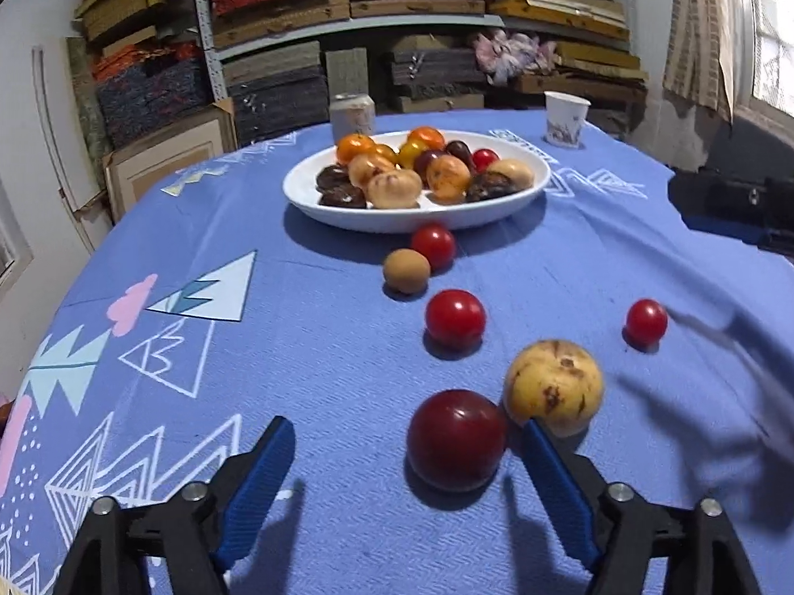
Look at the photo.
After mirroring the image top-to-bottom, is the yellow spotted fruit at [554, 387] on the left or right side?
Right.
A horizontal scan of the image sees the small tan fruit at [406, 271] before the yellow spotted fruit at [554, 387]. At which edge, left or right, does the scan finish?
Right.
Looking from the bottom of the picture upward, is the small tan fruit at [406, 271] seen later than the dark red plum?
Yes.
